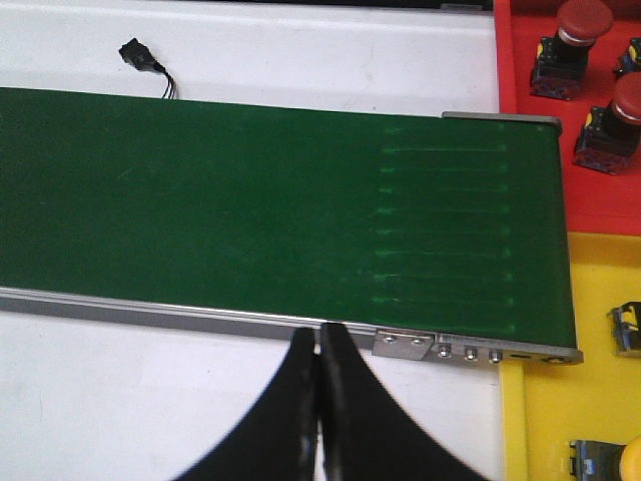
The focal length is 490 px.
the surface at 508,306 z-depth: 11.2 inches
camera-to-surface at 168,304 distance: 11.7 inches
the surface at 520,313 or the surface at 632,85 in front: the surface at 520,313
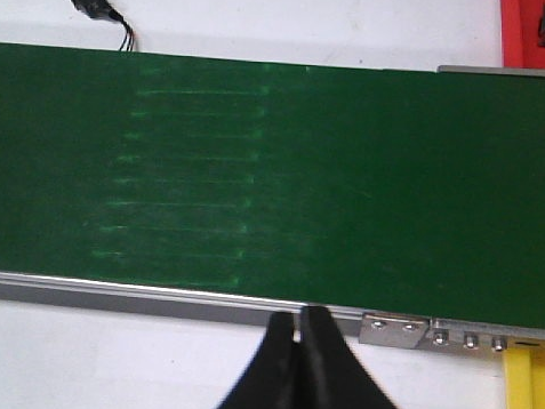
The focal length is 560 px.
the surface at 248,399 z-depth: 3.2 inches
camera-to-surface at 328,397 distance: 3.2 inches
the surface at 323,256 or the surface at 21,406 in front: the surface at 323,256
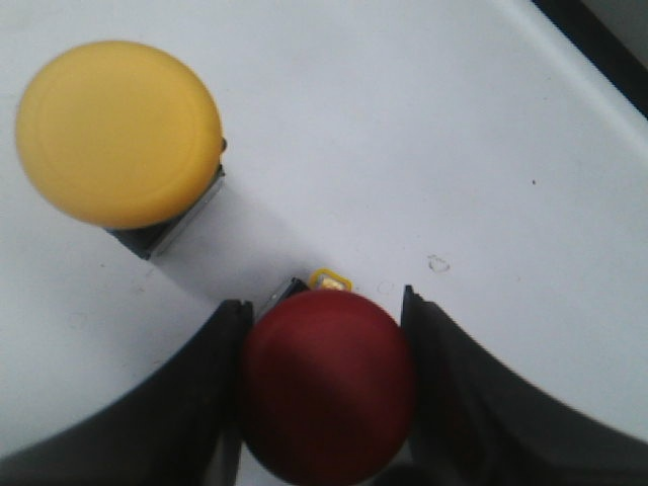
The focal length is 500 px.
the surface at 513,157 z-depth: 8.1 inches
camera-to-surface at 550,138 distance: 8.4 inches
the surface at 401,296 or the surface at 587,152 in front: the surface at 401,296
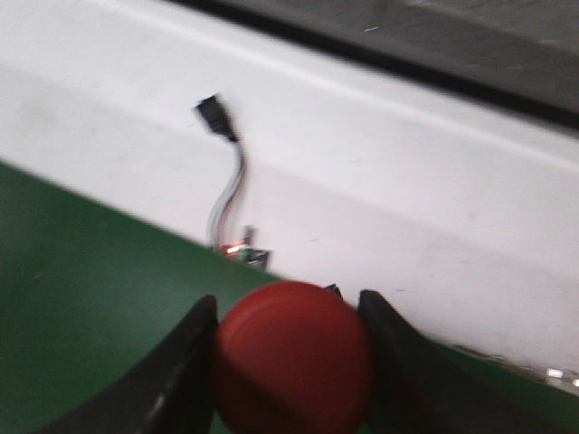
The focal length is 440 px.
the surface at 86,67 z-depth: 14.9 inches
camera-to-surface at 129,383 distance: 2.9 inches
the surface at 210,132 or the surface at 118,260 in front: the surface at 118,260
